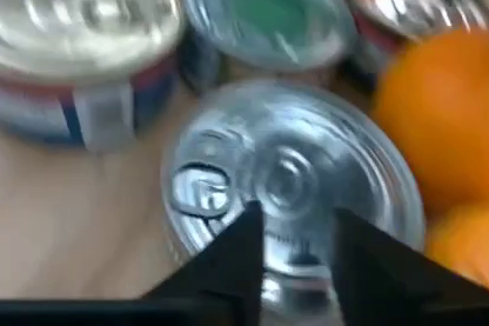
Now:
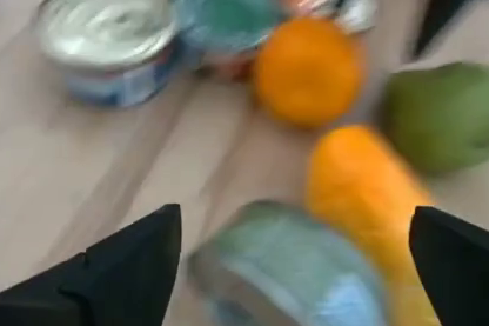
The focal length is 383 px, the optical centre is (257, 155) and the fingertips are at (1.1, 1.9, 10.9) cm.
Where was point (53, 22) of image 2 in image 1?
out of view
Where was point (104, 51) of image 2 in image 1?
[56, 49]
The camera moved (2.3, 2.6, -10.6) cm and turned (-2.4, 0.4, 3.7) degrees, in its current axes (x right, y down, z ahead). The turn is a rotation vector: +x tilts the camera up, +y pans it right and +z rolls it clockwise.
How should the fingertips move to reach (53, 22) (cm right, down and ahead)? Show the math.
Same point in image 1: out of view, so can't triangulate
Depth by eye ≈ 23.1 cm
Right of the camera = (x - centre x) × depth / focal length = (53 - 257) × 23.1 / 383 = -12.3 cm
Down from the camera = (y - centre y) × depth / focal length = (22 - 155) × 23.1 / 383 = -8.0 cm
Offset = (right, down, depth) - fingertips = (-12.3, -8.0, 23.1) - (1.1, 1.9, 10.9) = (-13.4, -9.9, 12.2) cm
Between the fingers? no
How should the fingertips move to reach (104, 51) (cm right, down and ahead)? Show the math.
Same point in image 1: (56, 49)
Lens distortion: small
With the camera's turn undone = (56, 49) rotated by (2.4, -0.4, -3.7) degrees = (43, 45)
Disparity in x = 43 - 104 = -61 px
Pixels from centre = 43 - 257 = -214 px
Depth = (focal length × move right - pixels from centre × move ahead) / disparity = (383 × 2.3 - (-214) × (-10.6)) / (-61) = (880.9 - 2268.4) / (-61) = -1387.5 / (-61) = 22.7 cm
Right of the camera = (x - centre x) × depth / focal length = (104 - 257) × 22.7 / 383 = -9.1 cm
Down from the camera = (y - centre y) × depth / focal length = (51 - 155) × 22.7 / 383 = -6.2 cm
Offset = (right, down, depth) - fingertips = (-9.1, -6.2, 22.7) - (1.1, 1.9, 10.9) = (-10.2, -8.1, 11.8) cm
Between the fingers? no
